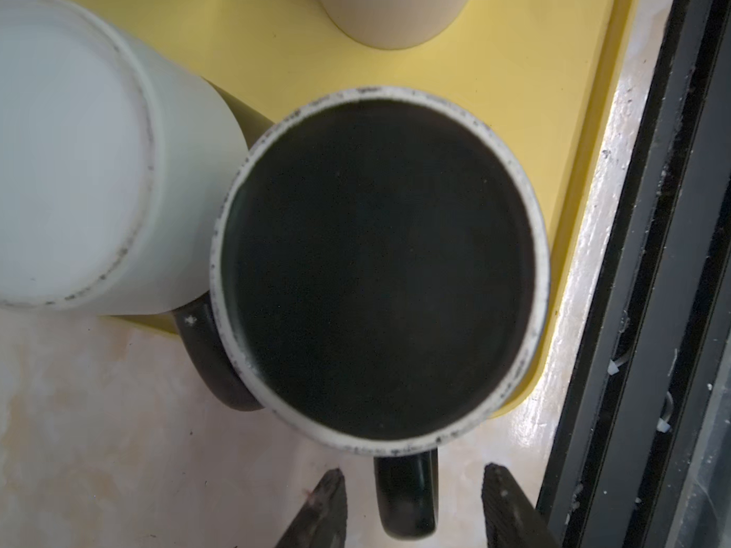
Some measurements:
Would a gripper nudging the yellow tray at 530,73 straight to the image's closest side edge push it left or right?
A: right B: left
A
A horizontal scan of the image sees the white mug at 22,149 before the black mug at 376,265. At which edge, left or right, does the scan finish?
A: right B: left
A
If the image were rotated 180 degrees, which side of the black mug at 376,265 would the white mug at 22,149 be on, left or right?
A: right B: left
A
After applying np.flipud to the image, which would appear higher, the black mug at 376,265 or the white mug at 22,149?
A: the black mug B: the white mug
A
